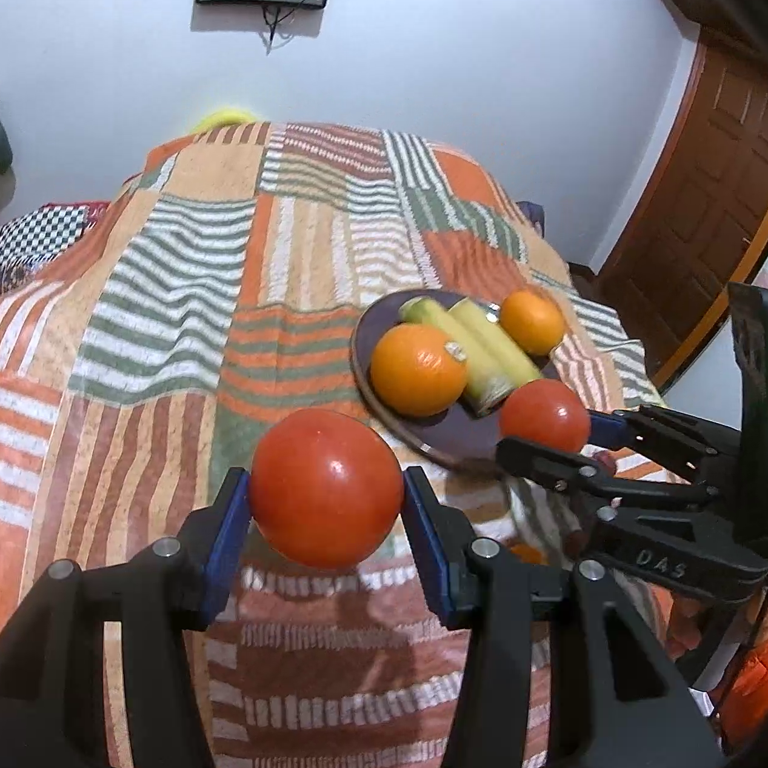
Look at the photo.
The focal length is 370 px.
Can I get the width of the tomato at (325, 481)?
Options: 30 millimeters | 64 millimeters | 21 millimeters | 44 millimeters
44 millimeters

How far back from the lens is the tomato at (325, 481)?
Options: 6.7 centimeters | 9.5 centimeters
9.5 centimeters

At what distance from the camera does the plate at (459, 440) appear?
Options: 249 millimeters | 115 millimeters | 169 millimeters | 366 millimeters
249 millimeters

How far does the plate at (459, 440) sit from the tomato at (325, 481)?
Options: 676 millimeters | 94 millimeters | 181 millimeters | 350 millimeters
181 millimeters

